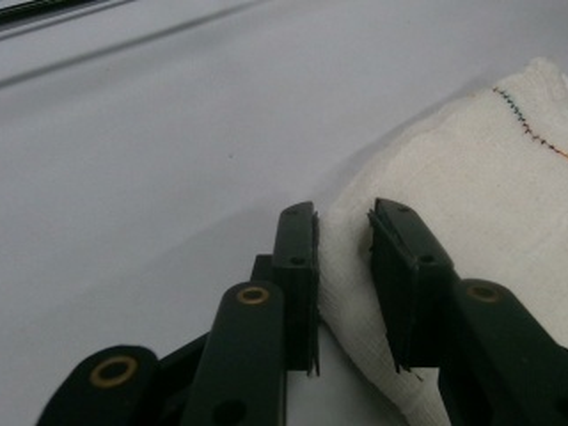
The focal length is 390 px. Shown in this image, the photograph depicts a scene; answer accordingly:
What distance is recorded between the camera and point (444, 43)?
0.555ft

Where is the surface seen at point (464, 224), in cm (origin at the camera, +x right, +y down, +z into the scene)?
(4.8, 0.3, 10.0)

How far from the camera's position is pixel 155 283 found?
4.18 inches

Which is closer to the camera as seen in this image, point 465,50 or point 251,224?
point 251,224

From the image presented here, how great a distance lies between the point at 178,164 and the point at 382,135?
0.073 m

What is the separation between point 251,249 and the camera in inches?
4.48

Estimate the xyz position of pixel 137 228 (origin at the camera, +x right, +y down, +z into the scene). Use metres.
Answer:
(-0.042, 0.004, 0.112)

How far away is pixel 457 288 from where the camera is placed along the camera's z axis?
64mm

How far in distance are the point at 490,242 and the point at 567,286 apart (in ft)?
0.072

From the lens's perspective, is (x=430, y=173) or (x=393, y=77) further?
(x=393, y=77)

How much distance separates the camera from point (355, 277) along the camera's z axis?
0.297ft

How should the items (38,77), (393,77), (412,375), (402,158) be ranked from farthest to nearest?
(393,77) > (38,77) > (402,158) > (412,375)

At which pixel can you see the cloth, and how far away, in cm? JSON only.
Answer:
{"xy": [531, 194], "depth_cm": 10.6}

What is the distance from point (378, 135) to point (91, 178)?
9.6cm

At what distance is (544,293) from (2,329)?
13.4 cm

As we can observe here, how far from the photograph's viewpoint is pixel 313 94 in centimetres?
14.4

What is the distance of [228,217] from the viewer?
11.7cm

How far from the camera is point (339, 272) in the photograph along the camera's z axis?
91mm
